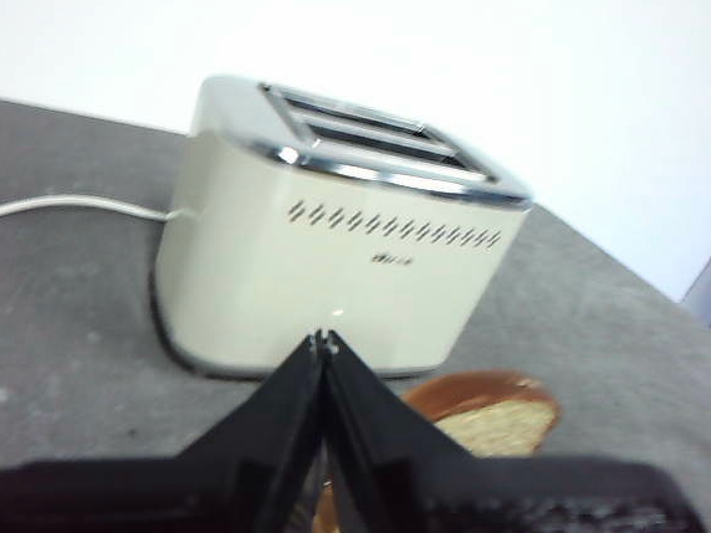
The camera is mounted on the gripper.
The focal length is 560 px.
Would a 0.36 m advance of the TCP along its approach vector fall short of the toaster at (326, 213)? Answer yes or no.
Answer:
no
